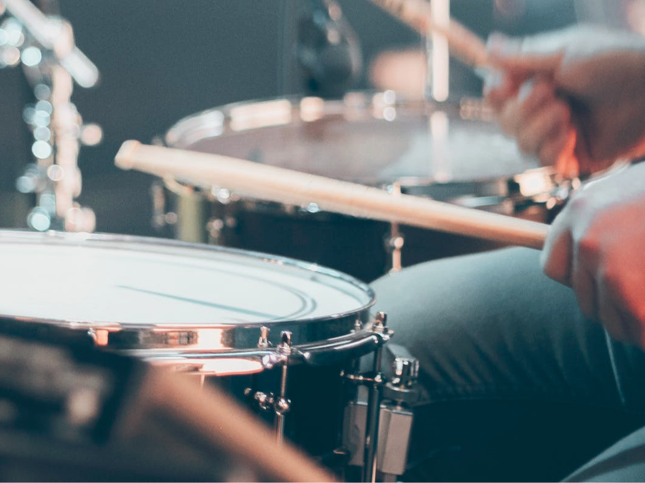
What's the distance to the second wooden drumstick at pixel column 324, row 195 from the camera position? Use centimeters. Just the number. 96.1
